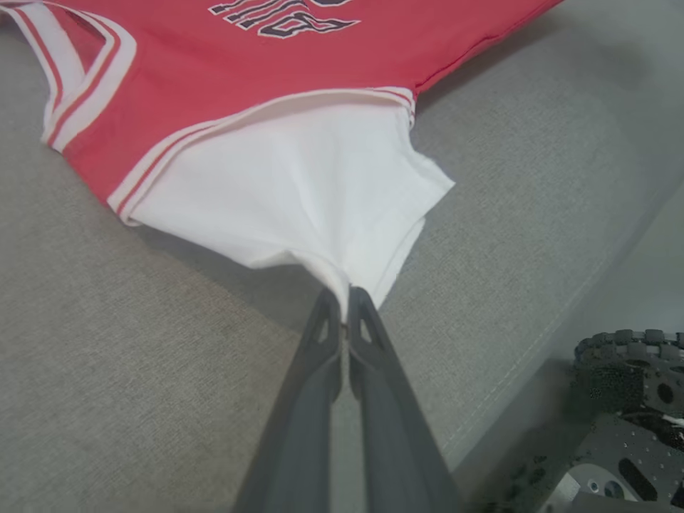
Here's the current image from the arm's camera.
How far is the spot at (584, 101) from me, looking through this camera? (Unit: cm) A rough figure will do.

28 centimeters or so.

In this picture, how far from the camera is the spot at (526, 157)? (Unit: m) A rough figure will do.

Around 0.24 meters.

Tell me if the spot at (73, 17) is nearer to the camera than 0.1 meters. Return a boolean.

False

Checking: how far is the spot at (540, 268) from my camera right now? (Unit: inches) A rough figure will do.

I'd say 9 inches.

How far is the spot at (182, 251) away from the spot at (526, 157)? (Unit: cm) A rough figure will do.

Straight line: 23 centimeters.

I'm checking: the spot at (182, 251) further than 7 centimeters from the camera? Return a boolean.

True

